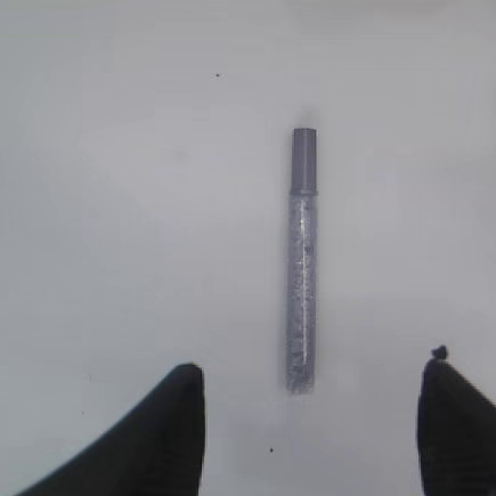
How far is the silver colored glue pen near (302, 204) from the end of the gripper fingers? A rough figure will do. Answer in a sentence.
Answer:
The gap from the gripper tips to the silver colored glue pen near (302, 204) is around 16 centimetres.
